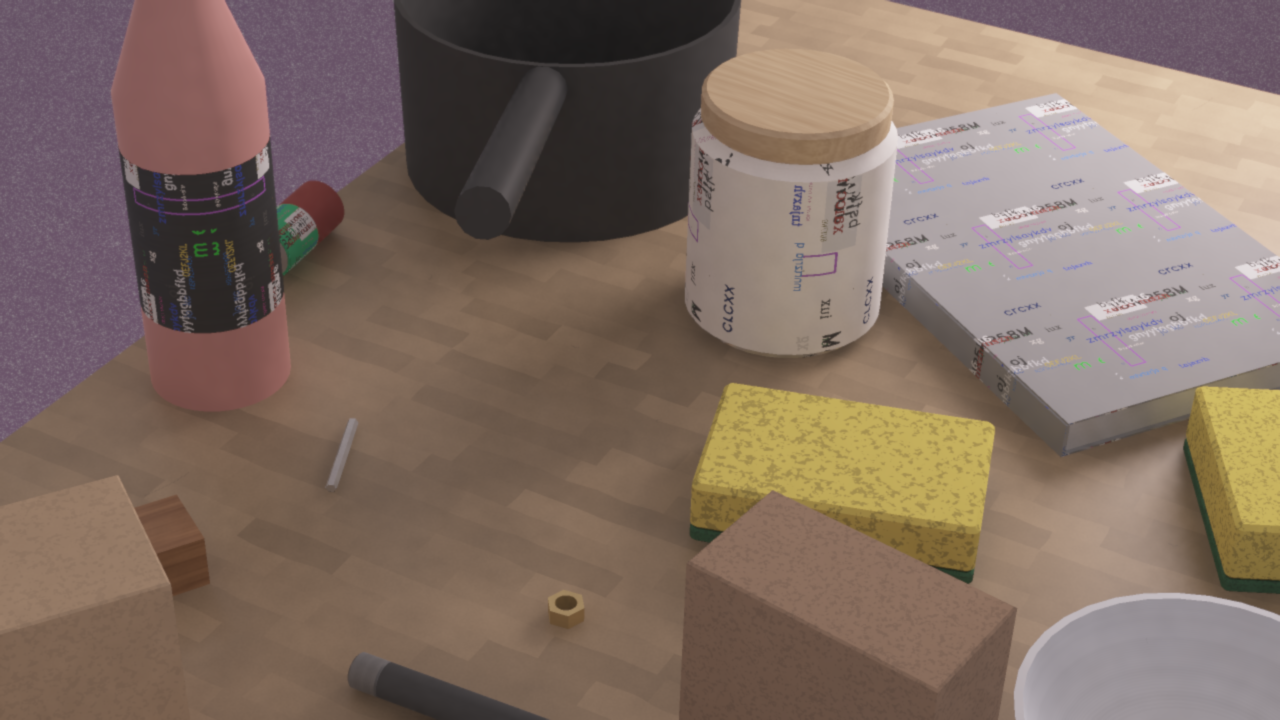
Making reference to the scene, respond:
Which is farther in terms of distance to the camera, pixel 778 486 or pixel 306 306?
pixel 306 306

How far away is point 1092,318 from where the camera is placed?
2.961ft

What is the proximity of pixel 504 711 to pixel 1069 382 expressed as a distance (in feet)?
0.992

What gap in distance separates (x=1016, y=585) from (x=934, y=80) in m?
0.424

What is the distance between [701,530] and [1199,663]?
0.193 meters

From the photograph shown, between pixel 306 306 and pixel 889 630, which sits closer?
pixel 889 630

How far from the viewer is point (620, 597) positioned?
0.769 m

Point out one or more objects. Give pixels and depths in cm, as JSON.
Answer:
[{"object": "battery", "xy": [307, 220], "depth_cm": 94.7}, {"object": "jar", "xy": [789, 202], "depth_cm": 84.9}]

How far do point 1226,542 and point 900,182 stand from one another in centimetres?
28.9

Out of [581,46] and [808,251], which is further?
[581,46]

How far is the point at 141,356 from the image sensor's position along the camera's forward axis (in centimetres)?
89.1

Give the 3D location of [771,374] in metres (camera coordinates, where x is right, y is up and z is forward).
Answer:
(0.058, -0.006, 0.891)

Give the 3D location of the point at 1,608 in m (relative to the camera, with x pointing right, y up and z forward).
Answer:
(-0.196, -0.076, 0.623)

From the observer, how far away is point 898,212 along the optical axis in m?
0.974

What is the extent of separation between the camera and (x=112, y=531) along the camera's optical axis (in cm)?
65.4

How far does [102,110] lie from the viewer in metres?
2.802

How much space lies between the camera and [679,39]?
42.06 inches

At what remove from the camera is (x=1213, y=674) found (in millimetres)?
726
